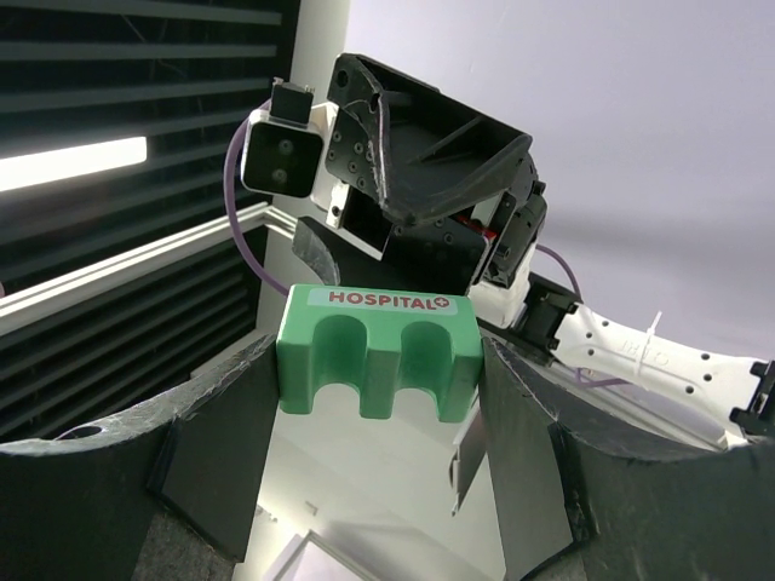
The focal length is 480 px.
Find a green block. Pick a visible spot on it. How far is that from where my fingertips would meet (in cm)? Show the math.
Where the fingertips would meet: at (379, 348), depth ≈ 14.9 cm
Green block: at (378, 341), depth ≈ 13.3 cm
Ahead = object depth - fingertip depth = 13.3 - 14.9 = -1.6 cm
Right of the fingertips ≈ 0.0 cm
Down from the fingertips ≈ -0.4 cm
Distance = √(ahead² + right² + down²) = √((-1.6)² + 0.0² + (-0.4)²) = 1.6 cm
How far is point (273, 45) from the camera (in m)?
2.494
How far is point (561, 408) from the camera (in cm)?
8.3
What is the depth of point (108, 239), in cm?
219.8
